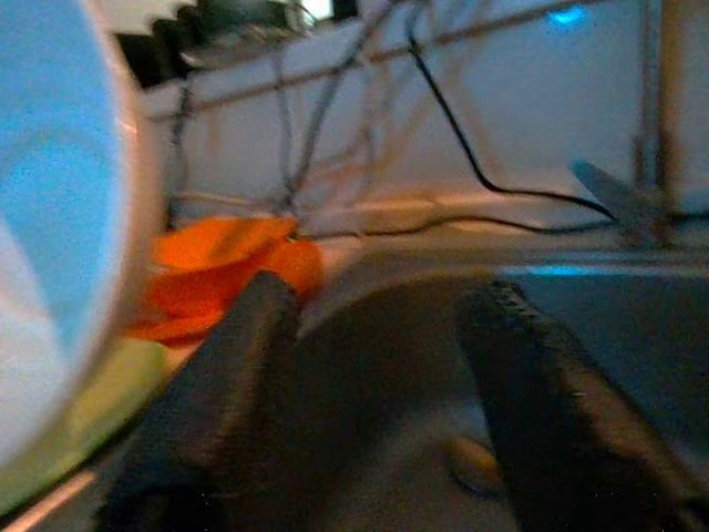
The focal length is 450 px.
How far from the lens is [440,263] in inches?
17.30

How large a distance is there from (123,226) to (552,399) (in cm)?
10.0

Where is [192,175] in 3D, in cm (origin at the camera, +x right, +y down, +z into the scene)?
(-26.9, -13.4, 72.0)

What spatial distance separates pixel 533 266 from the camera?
392 millimetres

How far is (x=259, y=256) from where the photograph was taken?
406 millimetres

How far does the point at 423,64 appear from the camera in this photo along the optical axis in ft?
1.513

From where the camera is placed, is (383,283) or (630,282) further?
(383,283)

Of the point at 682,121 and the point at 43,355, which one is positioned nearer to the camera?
the point at 43,355

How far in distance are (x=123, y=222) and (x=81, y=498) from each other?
0.669 ft

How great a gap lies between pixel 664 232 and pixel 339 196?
0.368 meters

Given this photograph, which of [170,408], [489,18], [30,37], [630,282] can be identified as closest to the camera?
[170,408]

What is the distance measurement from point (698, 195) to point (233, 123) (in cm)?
55.6

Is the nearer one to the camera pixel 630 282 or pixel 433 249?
pixel 630 282

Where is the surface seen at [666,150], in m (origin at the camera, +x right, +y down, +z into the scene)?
(0.249, -0.085, 0.349)

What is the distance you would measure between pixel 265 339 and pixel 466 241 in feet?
1.399

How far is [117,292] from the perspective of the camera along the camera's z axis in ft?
0.350

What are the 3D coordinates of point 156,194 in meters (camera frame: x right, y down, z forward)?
(-0.053, -0.017, 0.117)

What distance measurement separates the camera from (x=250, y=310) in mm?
83

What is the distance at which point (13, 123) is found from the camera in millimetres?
187

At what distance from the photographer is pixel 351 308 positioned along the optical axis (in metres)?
0.410

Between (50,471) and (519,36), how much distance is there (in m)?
0.489

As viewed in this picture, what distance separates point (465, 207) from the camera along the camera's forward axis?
503 mm

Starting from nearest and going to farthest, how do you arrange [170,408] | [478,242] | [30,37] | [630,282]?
[170,408] → [30,37] → [630,282] → [478,242]
